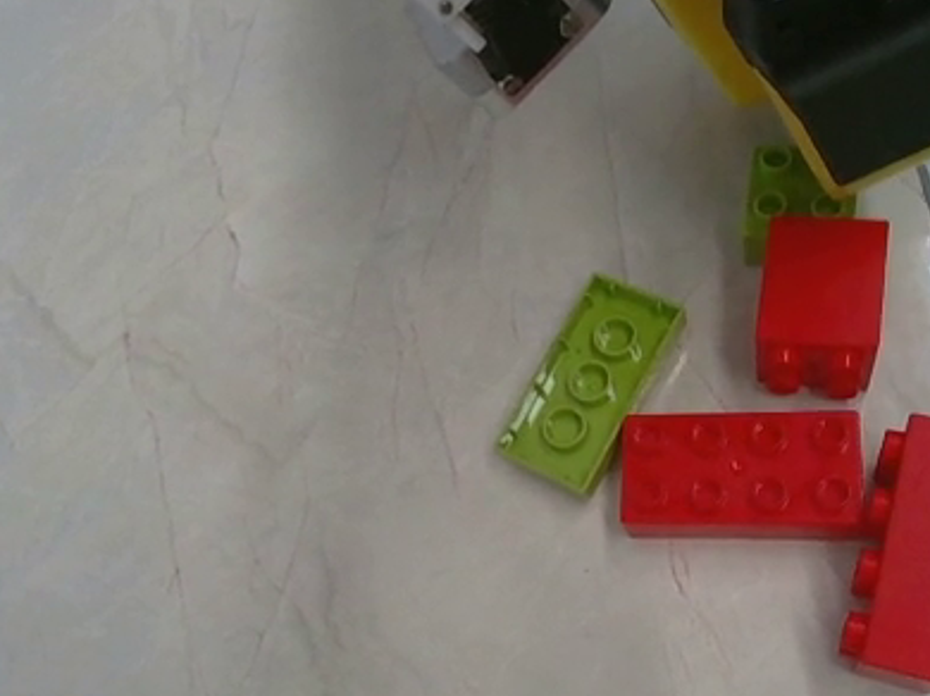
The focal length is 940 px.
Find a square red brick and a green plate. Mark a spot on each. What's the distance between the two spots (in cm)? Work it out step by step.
Square red brick: pixel (823, 303), depth ≈ 25.0 cm
Green plate: pixel (590, 382), depth ≈ 28.3 cm
Gap across the image ≈ 6.3 cm
Depth gap = 28.3 − 25.0 = 3.3 cm
Distance = √(gap across the image² + depth gap²) = √(6.3² + 3.3²) = 7.1 cm
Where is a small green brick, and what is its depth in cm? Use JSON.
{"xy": [785, 199], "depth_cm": 27.8}
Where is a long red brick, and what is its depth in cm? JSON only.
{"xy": [742, 473], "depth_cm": 25.1}
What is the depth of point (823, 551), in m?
0.258
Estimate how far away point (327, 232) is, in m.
0.339
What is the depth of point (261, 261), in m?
0.343
